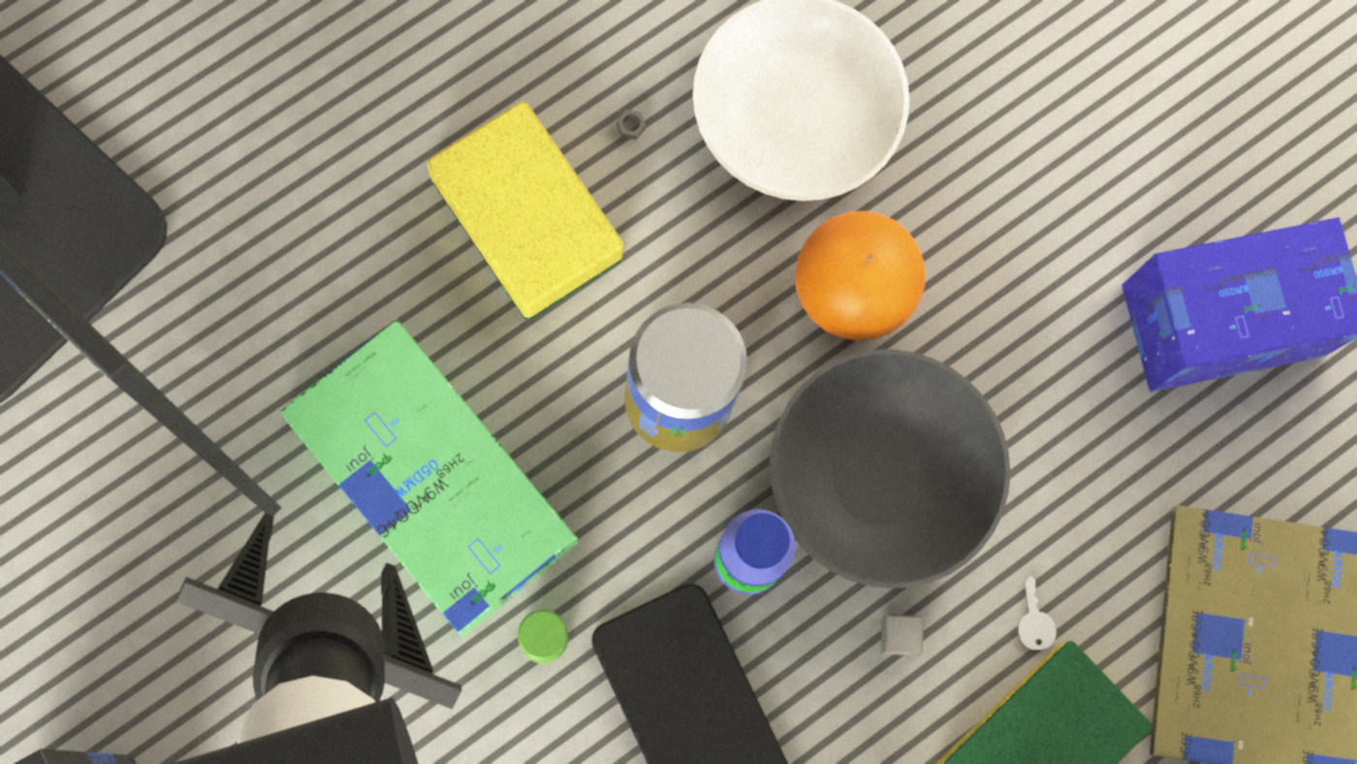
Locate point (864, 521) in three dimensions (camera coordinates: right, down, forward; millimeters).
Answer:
(113, 85, 1207)

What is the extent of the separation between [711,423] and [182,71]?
41.4cm

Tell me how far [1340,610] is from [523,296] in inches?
20.91

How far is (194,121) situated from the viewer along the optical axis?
4.073 feet

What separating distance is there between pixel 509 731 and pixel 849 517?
0.794ft

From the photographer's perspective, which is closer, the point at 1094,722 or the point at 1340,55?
the point at 1094,722

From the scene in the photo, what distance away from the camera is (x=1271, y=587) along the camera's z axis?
1.205m

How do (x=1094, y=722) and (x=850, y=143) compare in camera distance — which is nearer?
(x=1094, y=722)

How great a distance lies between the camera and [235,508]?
1.194 metres

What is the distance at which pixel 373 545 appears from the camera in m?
1.194

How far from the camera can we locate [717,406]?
109.8cm

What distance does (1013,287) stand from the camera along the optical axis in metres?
1.245

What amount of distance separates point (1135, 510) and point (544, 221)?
40.4cm

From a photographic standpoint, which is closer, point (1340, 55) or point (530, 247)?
point (530, 247)

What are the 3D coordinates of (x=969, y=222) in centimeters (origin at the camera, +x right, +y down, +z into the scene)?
(18.4, -10.1, 125.2)

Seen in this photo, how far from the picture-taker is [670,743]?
117.0 cm

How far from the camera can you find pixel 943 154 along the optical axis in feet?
4.135

